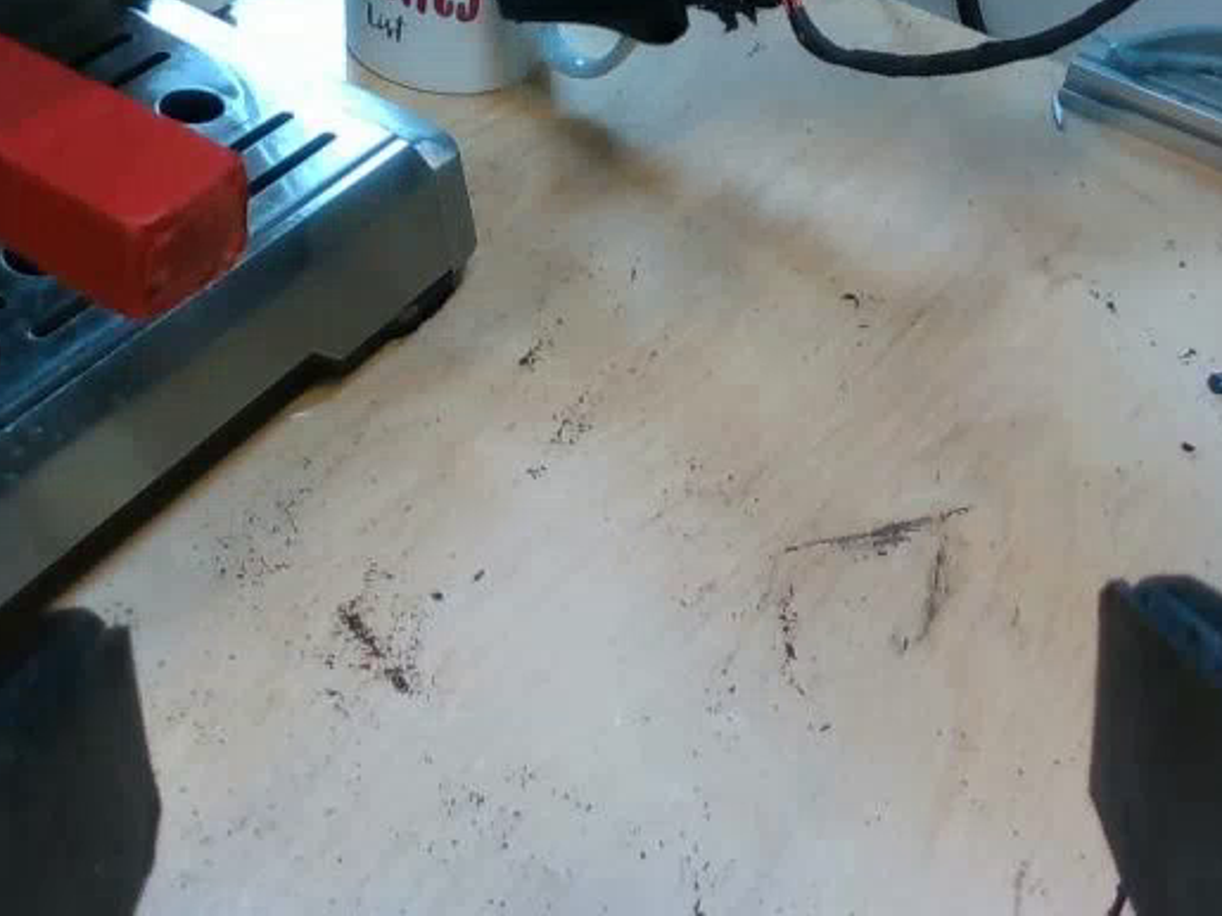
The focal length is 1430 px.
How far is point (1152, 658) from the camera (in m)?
0.107
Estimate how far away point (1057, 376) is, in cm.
48.2
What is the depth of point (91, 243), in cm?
17.2
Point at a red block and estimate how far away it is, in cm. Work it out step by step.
Position in the image: (43, 157)
Opposite edges: (14, 247), (95, 83)
Span in the image = √((95 - 14)² + (247 - 83)²) = 183 px
Real span ≈ 2.4 cm
Depth = focal length · real span / span in the image = 1430 · 2.4 / 183 = 18.8 cm
